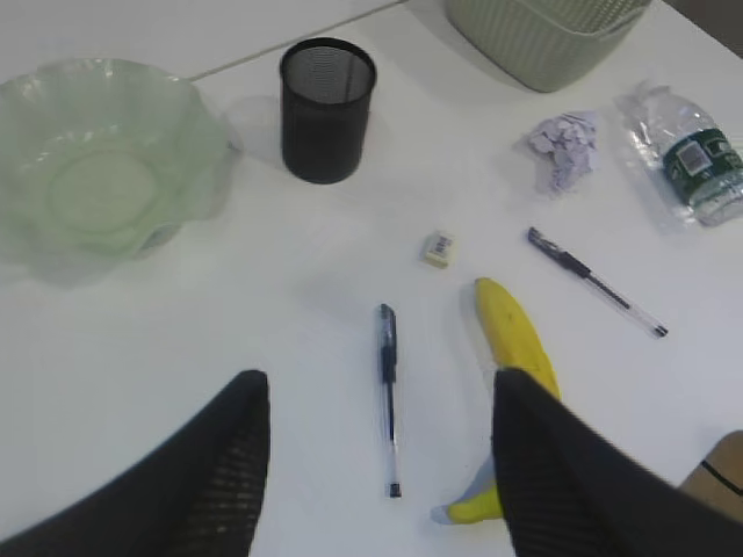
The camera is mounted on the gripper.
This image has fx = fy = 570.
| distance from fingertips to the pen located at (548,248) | 17.5 in. |
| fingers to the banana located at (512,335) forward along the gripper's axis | 11.8 in. |
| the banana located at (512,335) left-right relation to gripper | Right. |
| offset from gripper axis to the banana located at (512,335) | Right 4.2 in and down 5.7 in. |
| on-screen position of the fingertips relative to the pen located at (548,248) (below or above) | Below. |
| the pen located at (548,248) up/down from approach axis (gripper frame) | Down 4.3 in. |
